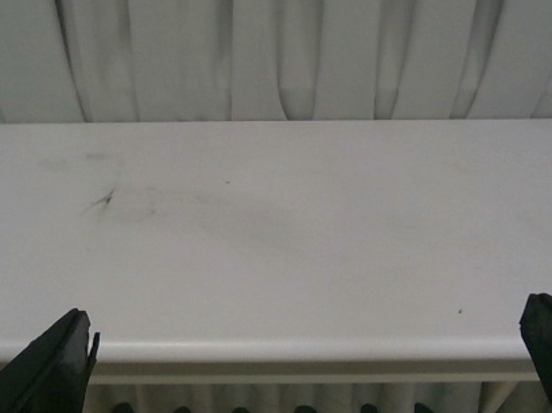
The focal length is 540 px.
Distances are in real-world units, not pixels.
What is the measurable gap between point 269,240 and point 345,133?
0.27 m

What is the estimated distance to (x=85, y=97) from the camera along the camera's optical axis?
2.434 feet

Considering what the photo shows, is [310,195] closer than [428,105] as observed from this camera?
Yes

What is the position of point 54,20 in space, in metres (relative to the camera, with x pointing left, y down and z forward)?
(0.289, -0.243, 0.674)

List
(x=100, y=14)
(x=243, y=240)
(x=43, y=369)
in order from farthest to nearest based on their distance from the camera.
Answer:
(x=100, y=14)
(x=243, y=240)
(x=43, y=369)

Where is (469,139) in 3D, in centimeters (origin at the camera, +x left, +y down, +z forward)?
(-27.0, -9.5, 76.6)

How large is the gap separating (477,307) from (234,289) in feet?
0.72

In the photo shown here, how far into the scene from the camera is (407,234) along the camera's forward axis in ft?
1.89

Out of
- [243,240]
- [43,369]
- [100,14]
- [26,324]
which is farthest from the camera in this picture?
[100,14]

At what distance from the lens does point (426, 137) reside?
76.2 centimetres

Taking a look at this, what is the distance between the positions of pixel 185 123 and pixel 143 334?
0.39 meters

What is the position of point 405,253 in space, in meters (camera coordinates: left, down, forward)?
(-0.130, 0.047, 0.551)

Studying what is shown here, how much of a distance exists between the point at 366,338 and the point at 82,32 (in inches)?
20.67

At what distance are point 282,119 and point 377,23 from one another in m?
0.18

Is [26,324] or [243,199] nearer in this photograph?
[26,324]

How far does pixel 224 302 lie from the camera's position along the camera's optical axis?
487 millimetres

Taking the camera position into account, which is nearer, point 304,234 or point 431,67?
point 304,234

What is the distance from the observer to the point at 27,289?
0.49 metres

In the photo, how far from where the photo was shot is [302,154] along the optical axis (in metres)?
0.71

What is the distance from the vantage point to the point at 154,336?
44.9 centimetres

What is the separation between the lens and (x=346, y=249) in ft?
1.81

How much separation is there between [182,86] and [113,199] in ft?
0.67

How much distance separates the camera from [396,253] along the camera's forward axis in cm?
55.1
